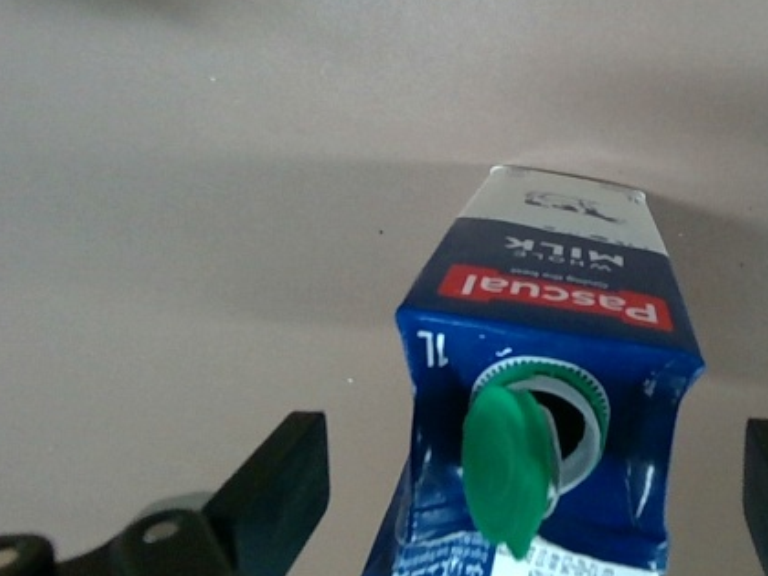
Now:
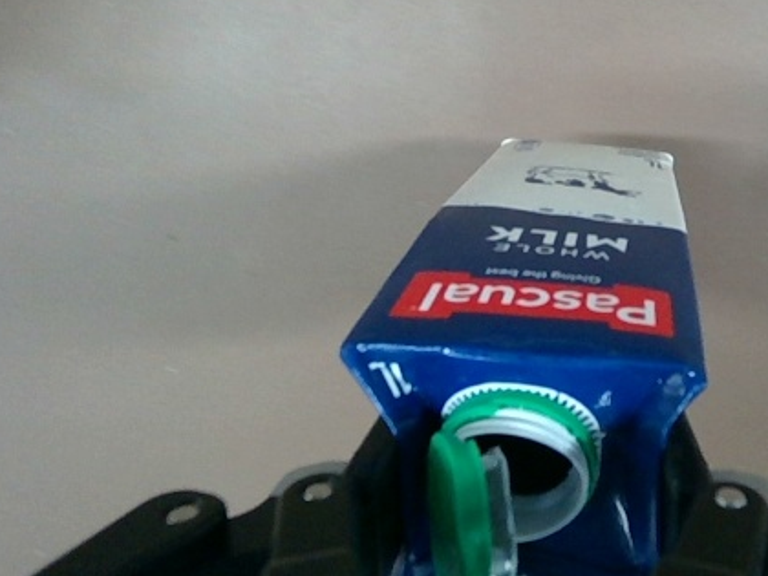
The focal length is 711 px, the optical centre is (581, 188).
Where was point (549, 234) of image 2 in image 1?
moved
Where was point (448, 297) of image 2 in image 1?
moved
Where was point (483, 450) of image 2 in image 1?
moved
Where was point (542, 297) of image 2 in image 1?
moved
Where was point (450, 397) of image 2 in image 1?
moved
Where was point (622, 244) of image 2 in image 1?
moved
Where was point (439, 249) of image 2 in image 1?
moved
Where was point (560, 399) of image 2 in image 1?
moved
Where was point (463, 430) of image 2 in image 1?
moved
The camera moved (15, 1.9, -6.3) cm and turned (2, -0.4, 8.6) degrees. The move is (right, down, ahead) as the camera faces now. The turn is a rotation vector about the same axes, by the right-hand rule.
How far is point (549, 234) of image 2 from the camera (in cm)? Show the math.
Same point in image 1: it moved, so can't triangulate
Depth by eye ~ 18.2 cm
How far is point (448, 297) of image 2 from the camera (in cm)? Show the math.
Same point in image 1: it moved, so can't triangulate
Depth by eye ~ 14.4 cm
